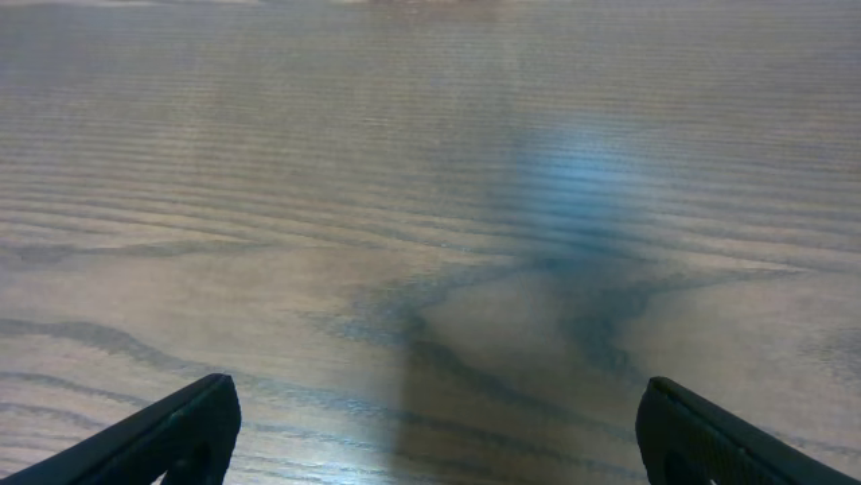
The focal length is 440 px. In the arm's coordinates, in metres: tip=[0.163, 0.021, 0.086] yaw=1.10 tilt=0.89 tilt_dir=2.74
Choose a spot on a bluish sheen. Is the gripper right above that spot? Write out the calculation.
Bluish sheen: at (591, 189)
Going straight down, the gripper lands at: (449, 419)
Gap right in the picture ≈ 0.072 m
Gap up in the picture ≈ 0.108 m
Picture right, in the arm's axes = (cos(yaw), sin(yaw)) = (cos(1.10), sin(1.10)) = (0.454, 0.891)
Picture up, in the arm's axes = (-sin(yaw), cos(yaw)) = (-0.891, 0.454)
Move = gap right × picture right + gap up × picture up = 0.072 × (0.454, 0.891) + 0.108 × (-0.891, 0.454) = (-0.064, 0.113) m
New position = tip + move = (0.163, 0.021) + (-0.064, 0.113) = (0.099, 0.134) m
Distance to move = √((-0.064)² + 0.113²) = 0.130 m
Lined up (within 0.02 m)? 0.130 ≥ 0.02, so no
